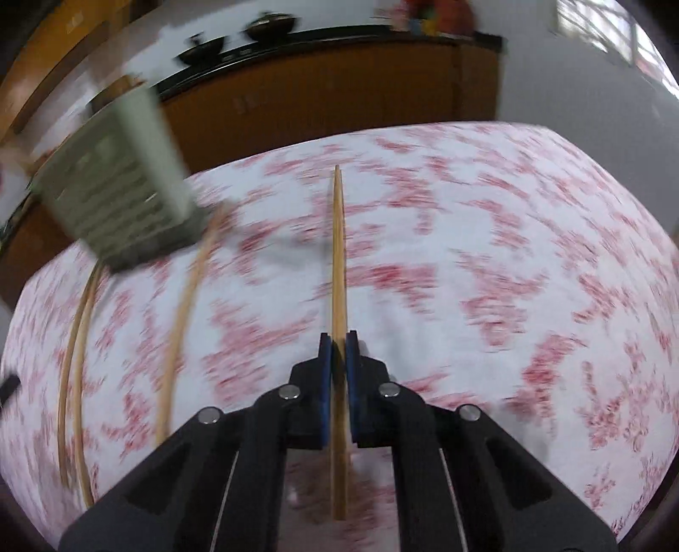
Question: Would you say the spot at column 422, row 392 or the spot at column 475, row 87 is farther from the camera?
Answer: spot at column 475, row 87

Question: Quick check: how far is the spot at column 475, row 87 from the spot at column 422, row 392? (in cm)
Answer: 171.8

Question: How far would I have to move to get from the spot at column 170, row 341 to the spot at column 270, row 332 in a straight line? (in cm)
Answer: 7.3

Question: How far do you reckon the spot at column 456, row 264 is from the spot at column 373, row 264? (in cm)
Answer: 5.3

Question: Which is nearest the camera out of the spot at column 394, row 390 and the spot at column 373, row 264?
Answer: spot at column 394, row 390

